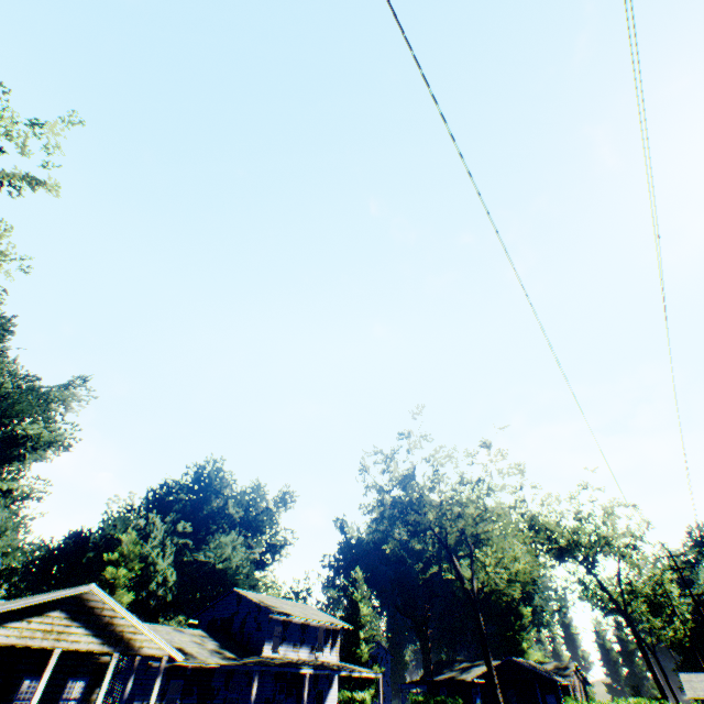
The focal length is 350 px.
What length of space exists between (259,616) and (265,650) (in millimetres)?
2674

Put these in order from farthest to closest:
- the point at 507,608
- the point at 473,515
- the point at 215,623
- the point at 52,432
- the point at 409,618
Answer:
the point at 409,618, the point at 507,608, the point at 52,432, the point at 215,623, the point at 473,515

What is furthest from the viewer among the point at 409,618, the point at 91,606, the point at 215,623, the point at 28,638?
the point at 409,618

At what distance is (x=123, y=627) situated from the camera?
16.8 meters

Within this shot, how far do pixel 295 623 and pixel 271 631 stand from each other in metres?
3.01

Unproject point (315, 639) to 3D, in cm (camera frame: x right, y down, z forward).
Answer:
(-355, 2771, 3391)

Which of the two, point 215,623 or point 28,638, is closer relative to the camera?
point 28,638

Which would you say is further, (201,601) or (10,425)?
(201,601)

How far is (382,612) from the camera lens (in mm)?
76938

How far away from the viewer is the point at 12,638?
13.9 meters

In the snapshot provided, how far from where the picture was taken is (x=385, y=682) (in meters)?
71.0

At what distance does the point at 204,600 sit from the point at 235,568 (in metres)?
6.47

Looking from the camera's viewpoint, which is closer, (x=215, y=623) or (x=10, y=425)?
(x=215, y=623)

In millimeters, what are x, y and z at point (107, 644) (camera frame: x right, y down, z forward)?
(-11158, 13314, 16047)

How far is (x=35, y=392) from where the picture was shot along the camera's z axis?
40.7m

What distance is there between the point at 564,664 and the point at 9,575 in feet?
290

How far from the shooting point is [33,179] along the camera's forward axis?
14.0 metres

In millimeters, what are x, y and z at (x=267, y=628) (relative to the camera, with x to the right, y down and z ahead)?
(-7291, 23971, 30500)

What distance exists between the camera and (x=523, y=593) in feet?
243

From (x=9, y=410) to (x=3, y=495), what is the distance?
8976mm

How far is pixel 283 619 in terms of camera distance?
32000 mm

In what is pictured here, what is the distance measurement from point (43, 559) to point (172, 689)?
3719 centimetres

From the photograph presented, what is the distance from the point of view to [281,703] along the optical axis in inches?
1150
